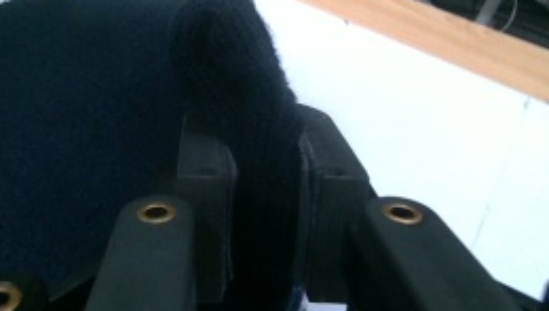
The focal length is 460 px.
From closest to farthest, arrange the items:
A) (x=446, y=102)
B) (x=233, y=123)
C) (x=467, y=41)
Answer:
(x=233, y=123) → (x=446, y=102) → (x=467, y=41)

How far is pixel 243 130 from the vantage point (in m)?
0.093

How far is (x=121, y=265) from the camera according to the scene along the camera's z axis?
0.060 m

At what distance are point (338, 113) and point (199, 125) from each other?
171mm

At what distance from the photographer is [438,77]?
0.295 m

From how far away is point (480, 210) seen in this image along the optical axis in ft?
0.755

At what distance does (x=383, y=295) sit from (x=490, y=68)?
304mm

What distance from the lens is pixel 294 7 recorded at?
1.078 feet

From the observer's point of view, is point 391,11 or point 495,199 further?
point 391,11

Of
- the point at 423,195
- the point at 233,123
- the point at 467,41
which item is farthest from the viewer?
the point at 467,41

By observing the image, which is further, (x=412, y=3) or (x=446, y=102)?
(x=412, y=3)

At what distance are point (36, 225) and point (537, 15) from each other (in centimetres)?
193.1

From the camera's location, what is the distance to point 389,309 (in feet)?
0.214

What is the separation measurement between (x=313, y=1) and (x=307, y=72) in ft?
0.357

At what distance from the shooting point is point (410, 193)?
0.230 metres

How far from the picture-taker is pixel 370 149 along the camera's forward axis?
246 millimetres

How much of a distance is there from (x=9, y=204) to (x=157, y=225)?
13.7cm

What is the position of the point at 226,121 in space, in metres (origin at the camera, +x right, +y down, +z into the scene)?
(-0.010, -0.007, 0.095)

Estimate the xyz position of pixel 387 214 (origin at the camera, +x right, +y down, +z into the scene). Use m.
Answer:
(0.017, 0.009, 0.075)

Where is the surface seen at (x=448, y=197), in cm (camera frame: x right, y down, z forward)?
(8.2, 2.0, 23.2)

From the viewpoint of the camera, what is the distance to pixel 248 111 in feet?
0.303

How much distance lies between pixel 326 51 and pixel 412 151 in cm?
8.8

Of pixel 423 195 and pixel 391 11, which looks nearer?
pixel 423 195
